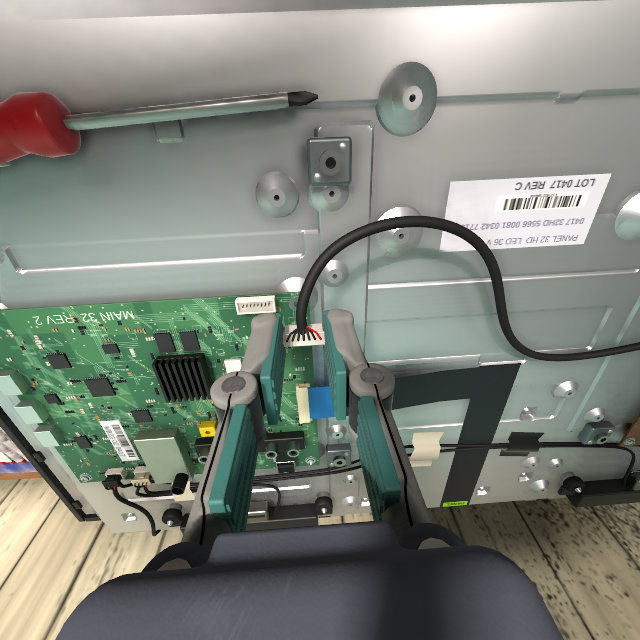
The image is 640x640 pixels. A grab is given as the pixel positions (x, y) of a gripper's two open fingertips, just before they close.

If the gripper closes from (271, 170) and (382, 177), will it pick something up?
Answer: Yes

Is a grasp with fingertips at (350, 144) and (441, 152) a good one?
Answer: No

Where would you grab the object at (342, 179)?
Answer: [[283, 177], [373, 173]]

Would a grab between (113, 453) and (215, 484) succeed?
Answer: Yes

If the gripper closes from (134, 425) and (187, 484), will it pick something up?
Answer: Yes

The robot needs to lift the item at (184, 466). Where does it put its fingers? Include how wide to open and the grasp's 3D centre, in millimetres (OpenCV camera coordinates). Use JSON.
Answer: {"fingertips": [[130, 428], [195, 481]], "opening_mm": 70, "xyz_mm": [-112, 100, 226]}

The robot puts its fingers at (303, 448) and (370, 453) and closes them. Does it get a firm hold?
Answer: No

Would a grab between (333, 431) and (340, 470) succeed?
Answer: Yes

